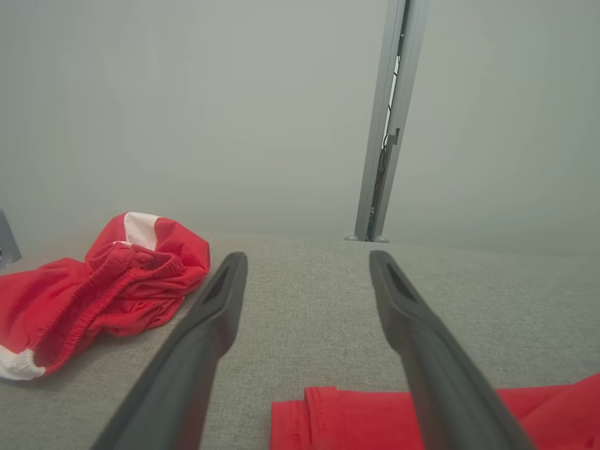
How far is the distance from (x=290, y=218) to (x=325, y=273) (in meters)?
0.39

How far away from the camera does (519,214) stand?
27.49 inches

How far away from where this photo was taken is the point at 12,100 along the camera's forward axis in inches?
26.71

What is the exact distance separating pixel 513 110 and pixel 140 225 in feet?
2.32

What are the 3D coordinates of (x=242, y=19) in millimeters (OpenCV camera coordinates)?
(-106, -383, 585)

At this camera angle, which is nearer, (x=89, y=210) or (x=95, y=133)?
(x=95, y=133)

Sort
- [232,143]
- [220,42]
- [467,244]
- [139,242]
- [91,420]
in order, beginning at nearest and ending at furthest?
1. [91,420]
2. [139,242]
3. [220,42]
4. [232,143]
5. [467,244]

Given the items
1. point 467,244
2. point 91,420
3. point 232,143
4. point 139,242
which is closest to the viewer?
point 91,420

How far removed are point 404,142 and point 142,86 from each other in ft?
1.83

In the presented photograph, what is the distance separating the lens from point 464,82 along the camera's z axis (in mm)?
601

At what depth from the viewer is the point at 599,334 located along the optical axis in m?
0.28

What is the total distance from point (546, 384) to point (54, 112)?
0.94 metres

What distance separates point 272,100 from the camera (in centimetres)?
64.1

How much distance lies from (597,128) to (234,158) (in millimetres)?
779

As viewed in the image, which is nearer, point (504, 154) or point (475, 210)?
point (504, 154)

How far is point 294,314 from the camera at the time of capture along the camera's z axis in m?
0.29

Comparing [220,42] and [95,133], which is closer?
[220,42]

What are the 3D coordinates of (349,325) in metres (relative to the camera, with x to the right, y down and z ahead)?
(0.046, 0.092, 0.278)

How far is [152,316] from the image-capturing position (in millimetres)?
261

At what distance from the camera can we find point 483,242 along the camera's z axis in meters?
0.74

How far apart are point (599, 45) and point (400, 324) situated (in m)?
0.81

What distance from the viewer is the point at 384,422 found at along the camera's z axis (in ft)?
0.62

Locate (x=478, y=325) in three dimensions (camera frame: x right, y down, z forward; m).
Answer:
(0.173, 0.098, 0.284)
